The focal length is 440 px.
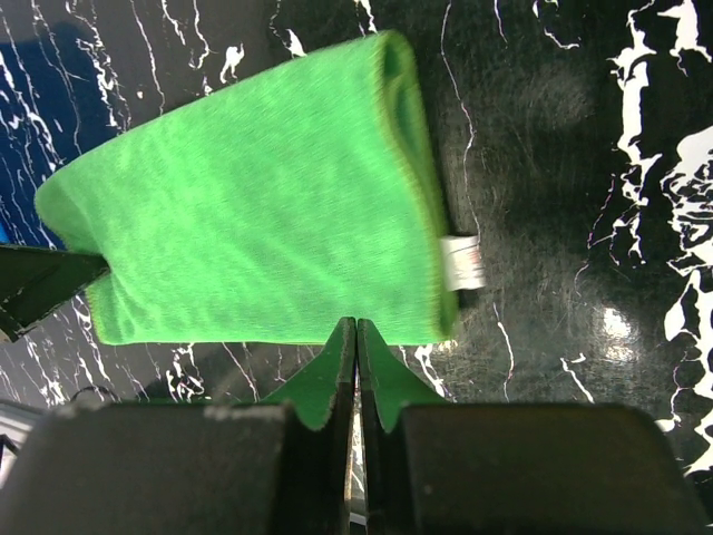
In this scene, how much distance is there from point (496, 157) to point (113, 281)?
11.57 inches

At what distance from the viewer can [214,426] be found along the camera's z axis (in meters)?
0.03

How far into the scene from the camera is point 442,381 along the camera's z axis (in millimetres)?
235

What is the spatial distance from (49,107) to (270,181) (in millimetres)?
225

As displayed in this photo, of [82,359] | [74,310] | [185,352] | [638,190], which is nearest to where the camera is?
[638,190]

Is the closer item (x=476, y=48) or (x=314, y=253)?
(x=476, y=48)

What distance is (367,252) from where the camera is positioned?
20.8 centimetres

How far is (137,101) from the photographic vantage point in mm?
275

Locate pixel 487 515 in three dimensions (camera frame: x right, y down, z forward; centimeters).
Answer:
(0.9, 1.7, 3.1)

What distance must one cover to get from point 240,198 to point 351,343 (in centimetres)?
14.1

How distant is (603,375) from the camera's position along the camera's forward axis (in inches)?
7.55

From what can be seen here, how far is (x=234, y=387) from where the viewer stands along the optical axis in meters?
0.33

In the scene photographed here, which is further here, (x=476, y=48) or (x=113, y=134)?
(x=113, y=134)

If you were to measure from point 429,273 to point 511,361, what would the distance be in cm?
6.2

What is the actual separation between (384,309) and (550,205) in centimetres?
8.7

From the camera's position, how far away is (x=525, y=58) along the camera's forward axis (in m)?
0.17

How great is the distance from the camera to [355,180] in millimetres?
197

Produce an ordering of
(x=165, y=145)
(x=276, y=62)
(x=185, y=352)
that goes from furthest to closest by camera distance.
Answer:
(x=185, y=352), (x=165, y=145), (x=276, y=62)

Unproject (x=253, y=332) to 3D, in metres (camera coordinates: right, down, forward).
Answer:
(-0.068, 0.038, 0.277)

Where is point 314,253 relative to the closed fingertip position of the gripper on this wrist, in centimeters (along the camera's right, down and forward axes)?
(-2.2, -2.9, 7.7)

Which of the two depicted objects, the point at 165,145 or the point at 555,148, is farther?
the point at 165,145

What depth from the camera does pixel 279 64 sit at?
0.713ft

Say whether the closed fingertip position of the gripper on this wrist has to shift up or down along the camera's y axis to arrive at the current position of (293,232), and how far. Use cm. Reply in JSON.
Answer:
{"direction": "up", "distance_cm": 4.0}

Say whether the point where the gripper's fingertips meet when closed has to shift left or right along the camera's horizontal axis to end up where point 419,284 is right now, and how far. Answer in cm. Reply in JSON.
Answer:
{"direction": "right", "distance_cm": 2.8}

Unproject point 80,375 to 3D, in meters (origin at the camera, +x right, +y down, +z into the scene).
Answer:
(-0.294, 0.108, 0.453)

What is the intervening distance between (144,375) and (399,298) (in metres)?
0.29

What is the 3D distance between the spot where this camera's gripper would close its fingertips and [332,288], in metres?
0.08
